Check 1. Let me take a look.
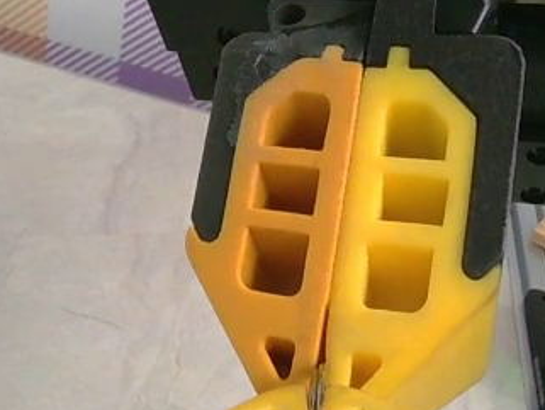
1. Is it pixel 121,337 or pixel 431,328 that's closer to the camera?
Pixel 431,328
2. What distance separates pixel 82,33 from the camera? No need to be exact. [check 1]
762 millimetres
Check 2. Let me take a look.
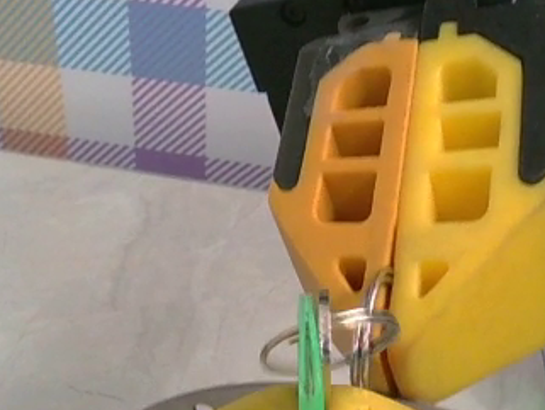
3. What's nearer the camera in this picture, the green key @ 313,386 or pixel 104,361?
The green key @ 313,386
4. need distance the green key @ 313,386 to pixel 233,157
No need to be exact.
717 millimetres
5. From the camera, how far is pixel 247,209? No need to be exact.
668 millimetres
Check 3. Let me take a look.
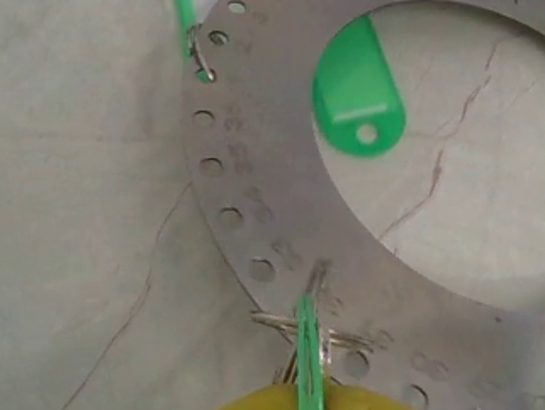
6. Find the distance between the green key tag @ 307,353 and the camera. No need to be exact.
76 millimetres
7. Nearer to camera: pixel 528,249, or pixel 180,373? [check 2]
Pixel 528,249
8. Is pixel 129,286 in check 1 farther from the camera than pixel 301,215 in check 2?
Yes
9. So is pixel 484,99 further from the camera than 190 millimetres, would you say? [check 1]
No
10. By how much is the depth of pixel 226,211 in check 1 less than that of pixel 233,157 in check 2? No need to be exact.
675 millimetres
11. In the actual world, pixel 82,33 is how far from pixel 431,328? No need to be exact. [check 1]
739 millimetres
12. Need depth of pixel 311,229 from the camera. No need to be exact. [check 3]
136 millimetres
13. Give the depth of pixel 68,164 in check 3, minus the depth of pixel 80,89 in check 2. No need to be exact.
-625 millimetres
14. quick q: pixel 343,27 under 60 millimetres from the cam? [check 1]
No
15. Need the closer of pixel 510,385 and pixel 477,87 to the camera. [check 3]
Pixel 510,385
